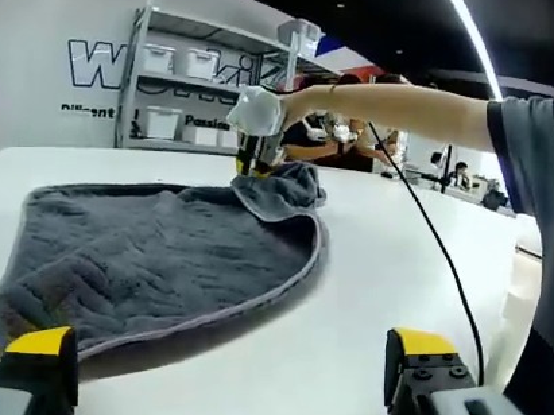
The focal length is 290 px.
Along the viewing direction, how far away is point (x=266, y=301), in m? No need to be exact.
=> about 0.20 m
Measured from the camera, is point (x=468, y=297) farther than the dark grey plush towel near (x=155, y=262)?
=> yes
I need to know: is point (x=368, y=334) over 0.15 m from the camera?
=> yes
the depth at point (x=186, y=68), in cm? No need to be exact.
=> about 226 cm
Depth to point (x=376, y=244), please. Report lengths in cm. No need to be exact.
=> about 43 cm
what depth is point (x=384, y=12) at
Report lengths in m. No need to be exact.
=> about 3.42 m
